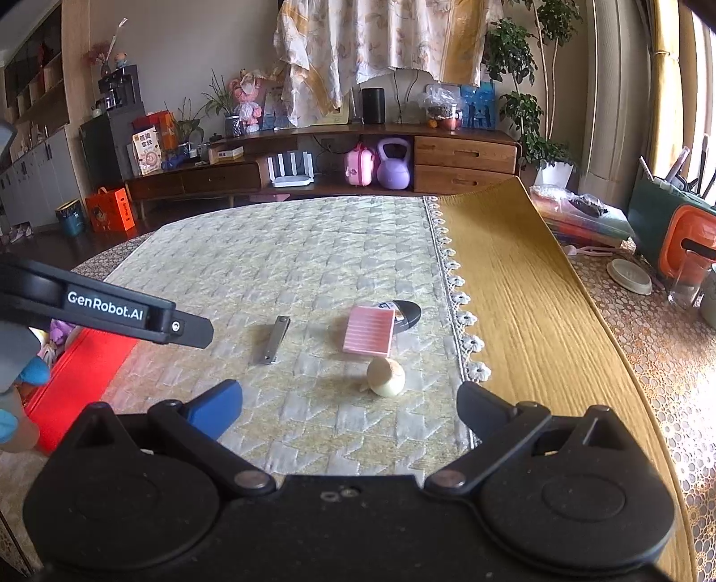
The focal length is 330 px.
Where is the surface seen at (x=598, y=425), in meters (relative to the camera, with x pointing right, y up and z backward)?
(0.070, -0.034, -0.071)

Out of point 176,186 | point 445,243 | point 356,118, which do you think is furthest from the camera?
point 176,186

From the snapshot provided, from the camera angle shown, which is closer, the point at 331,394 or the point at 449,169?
the point at 331,394

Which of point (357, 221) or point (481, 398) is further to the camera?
point (357, 221)

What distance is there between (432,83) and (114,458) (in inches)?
75.64

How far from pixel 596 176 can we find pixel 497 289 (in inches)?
58.09

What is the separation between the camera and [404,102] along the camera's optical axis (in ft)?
5.260

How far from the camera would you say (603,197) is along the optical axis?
1.221 metres

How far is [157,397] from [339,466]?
0.174 m

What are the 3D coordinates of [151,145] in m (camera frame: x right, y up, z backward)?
(-1.400, 1.121, -1.826)

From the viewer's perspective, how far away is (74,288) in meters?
0.094

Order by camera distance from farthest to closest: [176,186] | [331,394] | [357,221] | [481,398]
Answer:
[176,186]
[357,221]
[331,394]
[481,398]

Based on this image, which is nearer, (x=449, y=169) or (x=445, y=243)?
(x=445, y=243)

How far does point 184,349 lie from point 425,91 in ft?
5.589

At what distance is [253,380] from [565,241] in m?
0.489

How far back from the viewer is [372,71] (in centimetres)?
142.0

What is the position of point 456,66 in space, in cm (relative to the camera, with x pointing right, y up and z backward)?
(53.0, 120.9, -130.8)

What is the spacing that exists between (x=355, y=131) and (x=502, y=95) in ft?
2.730

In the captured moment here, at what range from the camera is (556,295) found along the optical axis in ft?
1.120

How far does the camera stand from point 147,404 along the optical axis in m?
0.245

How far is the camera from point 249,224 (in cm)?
54.0

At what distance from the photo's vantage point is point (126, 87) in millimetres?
1670

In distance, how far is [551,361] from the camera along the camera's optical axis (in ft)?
0.862
